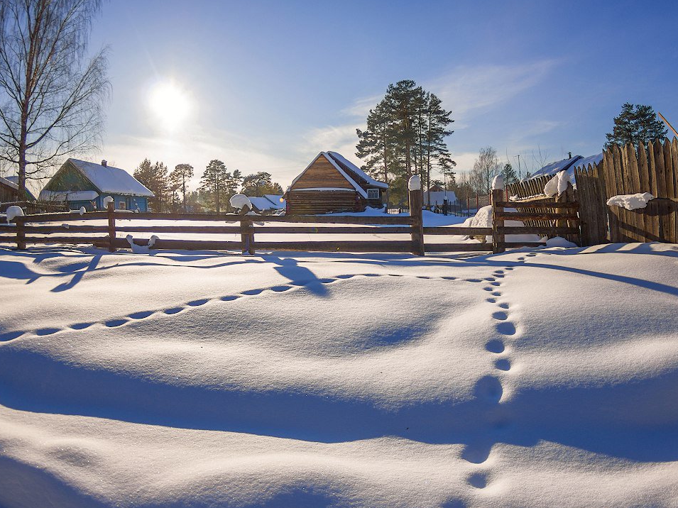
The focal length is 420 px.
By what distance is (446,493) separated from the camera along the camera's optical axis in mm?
1921

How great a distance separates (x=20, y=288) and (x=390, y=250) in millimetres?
5370

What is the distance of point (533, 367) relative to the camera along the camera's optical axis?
2922 mm

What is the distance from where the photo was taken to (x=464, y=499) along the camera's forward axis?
1888 millimetres

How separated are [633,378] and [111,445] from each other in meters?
3.17

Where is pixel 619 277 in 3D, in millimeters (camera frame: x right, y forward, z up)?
(3138, 4592, -267)

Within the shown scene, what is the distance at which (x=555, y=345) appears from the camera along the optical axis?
10.5 ft

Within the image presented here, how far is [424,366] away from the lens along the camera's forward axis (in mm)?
3017

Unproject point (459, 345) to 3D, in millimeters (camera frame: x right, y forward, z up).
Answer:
(960, 3308, -722)

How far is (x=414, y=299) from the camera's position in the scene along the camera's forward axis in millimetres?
4255

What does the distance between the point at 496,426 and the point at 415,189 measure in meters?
5.67

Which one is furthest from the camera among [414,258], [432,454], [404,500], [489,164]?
[489,164]

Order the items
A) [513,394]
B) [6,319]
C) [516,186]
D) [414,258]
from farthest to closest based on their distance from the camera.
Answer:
1. [516,186]
2. [414,258]
3. [6,319]
4. [513,394]

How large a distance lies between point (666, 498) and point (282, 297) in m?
3.29

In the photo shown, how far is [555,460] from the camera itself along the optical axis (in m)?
2.15

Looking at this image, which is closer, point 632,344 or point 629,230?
point 632,344

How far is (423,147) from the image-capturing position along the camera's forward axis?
151 ft

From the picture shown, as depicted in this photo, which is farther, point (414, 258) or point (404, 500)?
point (414, 258)

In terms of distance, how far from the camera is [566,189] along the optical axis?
8084 mm

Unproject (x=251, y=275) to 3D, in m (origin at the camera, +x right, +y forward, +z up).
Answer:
(-1.04, 5.17, -0.26)

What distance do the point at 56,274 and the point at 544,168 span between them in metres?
36.0

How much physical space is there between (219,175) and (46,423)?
251 ft

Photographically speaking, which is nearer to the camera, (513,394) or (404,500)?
(404,500)
